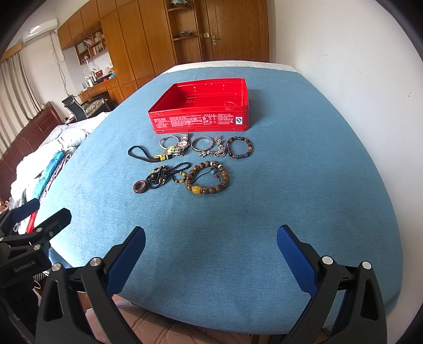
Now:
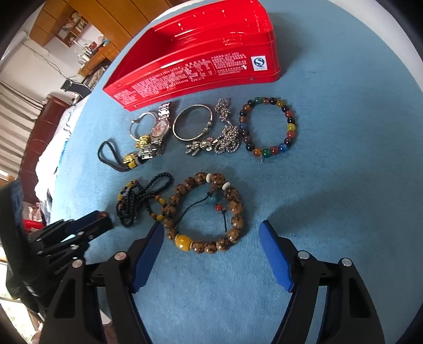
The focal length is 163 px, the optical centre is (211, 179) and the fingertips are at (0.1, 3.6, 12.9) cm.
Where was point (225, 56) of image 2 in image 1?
[224, 115]
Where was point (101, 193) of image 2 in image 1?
[129, 173]
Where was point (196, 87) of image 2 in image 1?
[203, 128]
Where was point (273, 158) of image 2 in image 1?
[241, 159]
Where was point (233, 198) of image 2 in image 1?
[223, 169]
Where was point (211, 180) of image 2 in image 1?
[213, 163]
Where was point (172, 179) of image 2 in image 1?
[190, 164]
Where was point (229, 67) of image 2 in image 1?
[224, 121]
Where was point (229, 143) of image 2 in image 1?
[221, 153]
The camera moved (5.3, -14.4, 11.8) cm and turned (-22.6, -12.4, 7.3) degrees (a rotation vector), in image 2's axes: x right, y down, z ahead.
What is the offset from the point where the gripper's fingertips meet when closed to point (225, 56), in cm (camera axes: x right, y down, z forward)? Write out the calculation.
In image 1: (224, 115)
Lens distortion: too large to triangulate
Depth by eye: about 12.9 cm
Right of the camera: about 1.5 cm
Down from the camera: about -12.5 cm
From the fingertips = (right, down, depth) - fingertips = (1.5, -12.5, 12.9) - (0.1, 3.6, 12.9) = (1.4, -16.1, 0.0) cm
Between the fingers? no
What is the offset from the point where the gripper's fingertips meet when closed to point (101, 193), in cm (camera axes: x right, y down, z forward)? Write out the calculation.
In image 1: (129, 173)
Lens distortion: significant, but it mostly cancels in the depth
With the camera's turn undone = (129, 173) rotated by (22.6, 12.4, -7.3) degrees = (161, 116)
Shift in y = 116 - 193 = -77 px
Pixels from centre = 116 - 179 = -63 px
Depth = (focal length * move down - pixels from centre * move ahead) / shift = (163 * (-14.4) - (-63) * 11.8) / (-77) = (-2347.2 - (-743.4)) / (-77) = -1603.8 / (-77) = 20.8 cm
Right of the camera: about -16.9 cm
Down from the camera: about 2.2 cm
From the fingertips = (right, down, depth) - fingertips = (-16.9, 2.2, 20.8) - (0.1, 3.6, 12.9) = (-17.0, -1.4, 7.9) cm
Between the fingers? no
